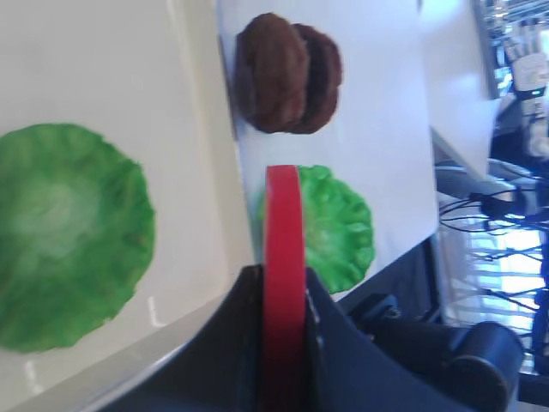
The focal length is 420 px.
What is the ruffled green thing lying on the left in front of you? It looks like a piece of lettuce, possibly a toy one.
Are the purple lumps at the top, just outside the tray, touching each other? They're brown, not purple, and yes.
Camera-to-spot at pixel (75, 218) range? 24.3 cm
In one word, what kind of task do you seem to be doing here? Sandwich-making
